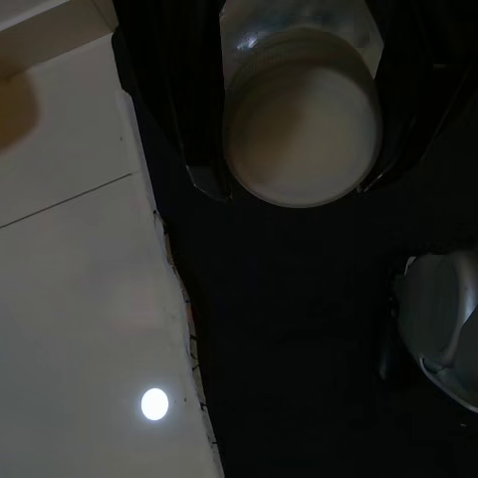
Question: Check whether the pale round container measures more than 0.013 m from side to side. Reply YES or NO.
Answer: YES

Question: Say the depth of the pale round container. No need to be exact.
Answer: 0.08 m

